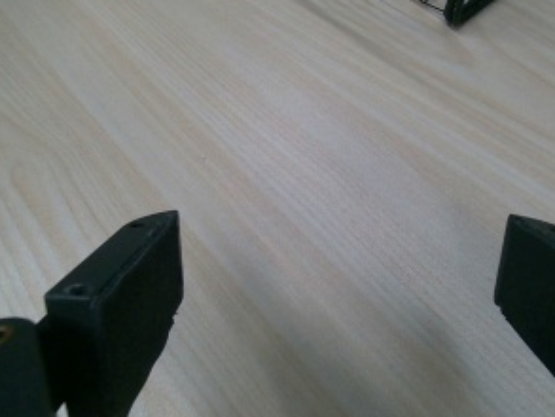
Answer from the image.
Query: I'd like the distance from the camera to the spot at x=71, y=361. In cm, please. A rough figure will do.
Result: 7 cm.
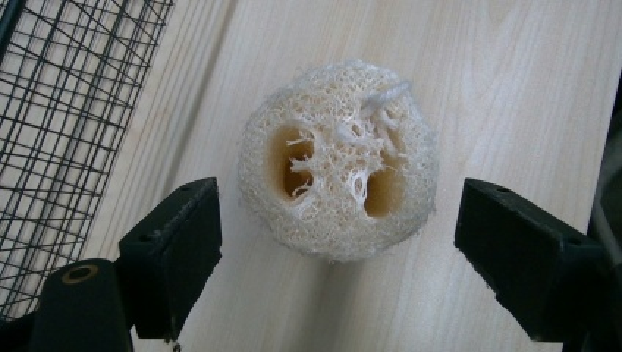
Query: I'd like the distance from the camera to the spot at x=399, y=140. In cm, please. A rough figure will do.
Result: 9 cm.
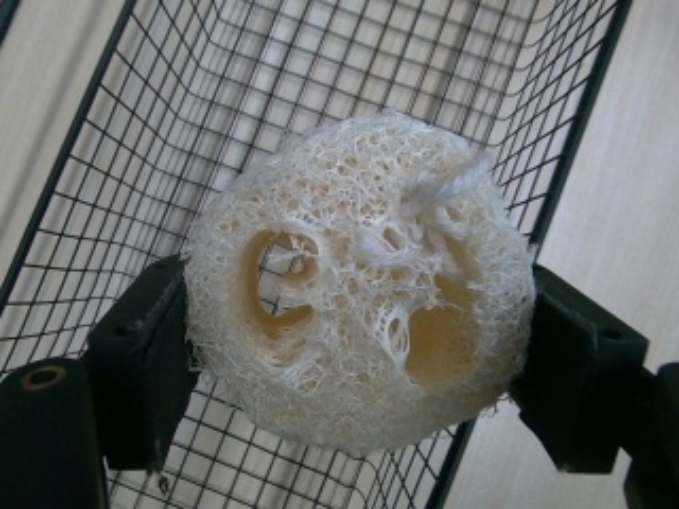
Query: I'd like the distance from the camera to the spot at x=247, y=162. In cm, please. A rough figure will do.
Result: 22 cm.
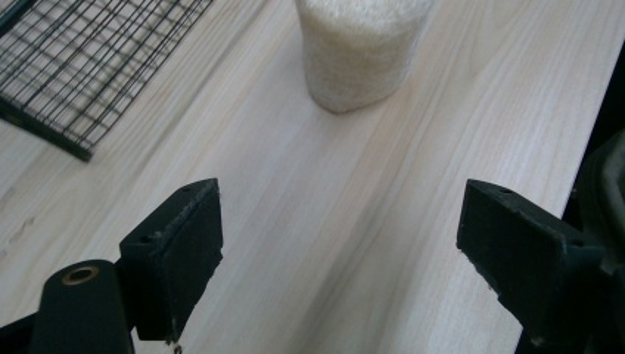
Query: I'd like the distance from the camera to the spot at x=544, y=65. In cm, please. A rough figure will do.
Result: 19 cm.
